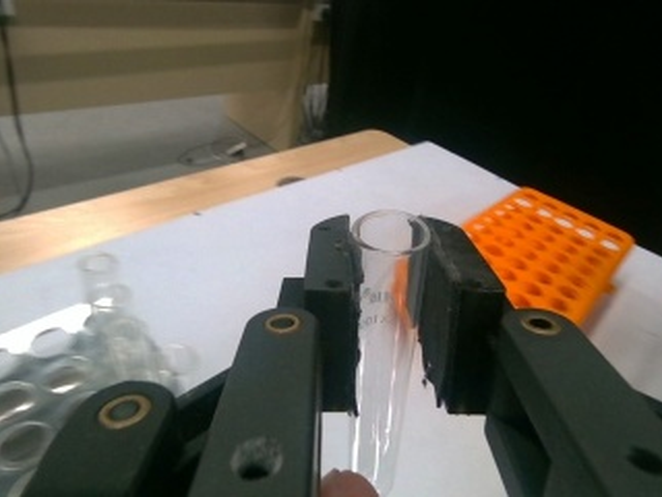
Input: What's nearer the camera in this picture, the spot at pixel (282, 437) or the spot at pixel (565, 150)?
[1] the spot at pixel (565, 150) [2] the spot at pixel (282, 437)
Output: [2] the spot at pixel (282, 437)
Input: Along the viewing direction, how far away is the spot at pixel (42, 166)?
[1] 325.2 cm [2] 171.3 cm
Output: [2] 171.3 cm
Input: Estimate the camera's range to the spot at pixel (197, 315).
[1] 33.8 cm [2] 53.9 cm
Output: [1] 33.8 cm
